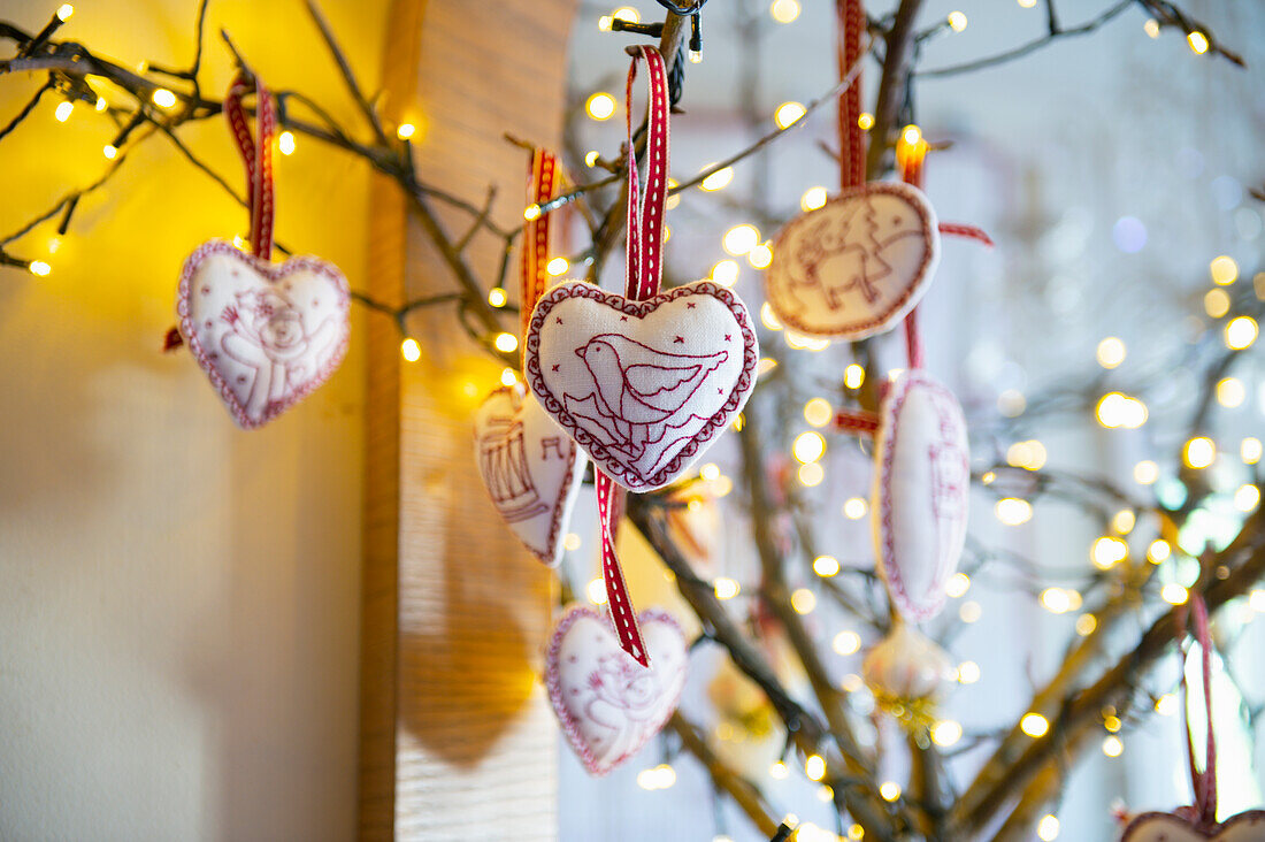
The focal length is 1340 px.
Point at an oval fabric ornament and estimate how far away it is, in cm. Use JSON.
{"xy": [920, 491], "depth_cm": 55.8}
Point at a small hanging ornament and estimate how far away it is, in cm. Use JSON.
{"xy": [641, 356], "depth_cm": 42.6}
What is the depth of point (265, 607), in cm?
62.1
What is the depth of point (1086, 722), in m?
0.627
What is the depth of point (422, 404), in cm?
64.1
